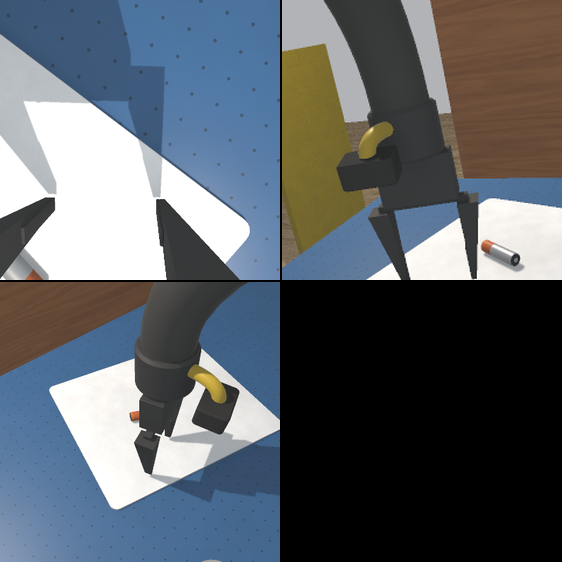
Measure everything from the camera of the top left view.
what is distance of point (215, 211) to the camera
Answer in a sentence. The depth of point (215, 211) is 14.9 cm.
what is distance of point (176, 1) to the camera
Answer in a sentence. The depth of point (176, 1) is 13.5 cm.
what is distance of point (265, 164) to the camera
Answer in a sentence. The depth of point (265, 164) is 14.7 cm.
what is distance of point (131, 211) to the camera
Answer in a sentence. The depth of point (131, 211) is 15.1 cm.
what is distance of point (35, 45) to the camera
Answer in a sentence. The depth of point (35, 45) is 14.1 cm.
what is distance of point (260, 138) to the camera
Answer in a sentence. The depth of point (260, 138) is 14.5 cm.
